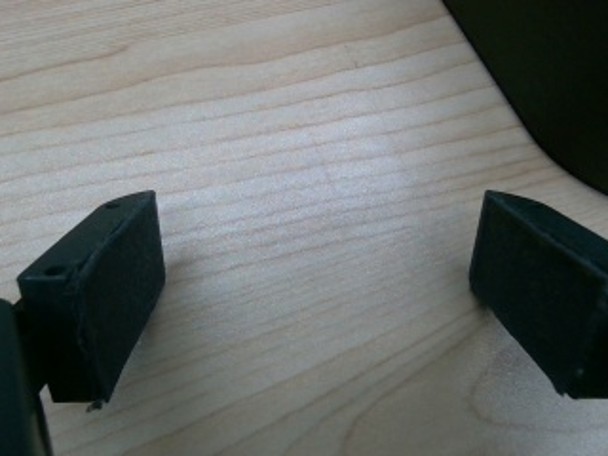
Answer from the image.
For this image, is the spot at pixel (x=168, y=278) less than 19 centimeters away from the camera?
yes

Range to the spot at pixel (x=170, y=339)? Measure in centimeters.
9.5 centimeters

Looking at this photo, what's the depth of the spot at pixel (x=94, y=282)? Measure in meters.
0.062 meters

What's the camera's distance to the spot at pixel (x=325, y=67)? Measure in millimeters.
132 millimeters

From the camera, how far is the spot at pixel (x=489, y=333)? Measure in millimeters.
98 millimeters

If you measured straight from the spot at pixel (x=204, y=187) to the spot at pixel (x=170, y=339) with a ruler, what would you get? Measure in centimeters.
4.1 centimeters

